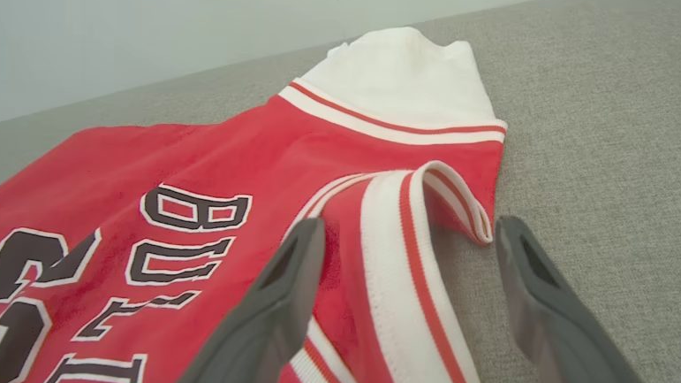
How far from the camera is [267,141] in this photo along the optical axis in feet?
0.863

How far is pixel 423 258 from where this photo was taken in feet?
0.389

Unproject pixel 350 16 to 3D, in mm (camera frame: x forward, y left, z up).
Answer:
(533, -12, 215)

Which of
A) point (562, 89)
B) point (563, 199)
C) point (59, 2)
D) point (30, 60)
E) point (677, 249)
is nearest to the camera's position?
point (677, 249)

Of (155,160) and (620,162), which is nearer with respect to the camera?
(620,162)

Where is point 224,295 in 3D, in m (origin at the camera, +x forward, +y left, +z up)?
(0.188, 0.046, -0.042)

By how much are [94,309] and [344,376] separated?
0.148 metres

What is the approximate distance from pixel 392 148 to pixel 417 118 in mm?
25

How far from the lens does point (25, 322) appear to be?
0.692 ft

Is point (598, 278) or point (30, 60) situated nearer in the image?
point (598, 278)

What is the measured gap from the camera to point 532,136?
0.212 metres

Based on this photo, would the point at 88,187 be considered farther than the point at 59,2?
No

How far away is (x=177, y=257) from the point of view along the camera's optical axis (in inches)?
8.98

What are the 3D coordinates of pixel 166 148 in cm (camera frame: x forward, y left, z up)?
(29.7, 10.8, 2.8)

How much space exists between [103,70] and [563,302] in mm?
699

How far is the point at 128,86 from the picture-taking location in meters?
0.654

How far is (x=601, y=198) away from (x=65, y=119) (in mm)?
452

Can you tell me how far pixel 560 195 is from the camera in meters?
0.181

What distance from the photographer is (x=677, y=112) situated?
193 millimetres

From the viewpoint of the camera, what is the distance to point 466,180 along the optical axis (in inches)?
7.61

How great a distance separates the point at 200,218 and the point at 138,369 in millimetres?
85

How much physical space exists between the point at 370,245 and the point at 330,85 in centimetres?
17.2

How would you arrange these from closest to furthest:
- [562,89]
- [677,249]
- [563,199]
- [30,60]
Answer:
1. [677,249]
2. [563,199]
3. [562,89]
4. [30,60]
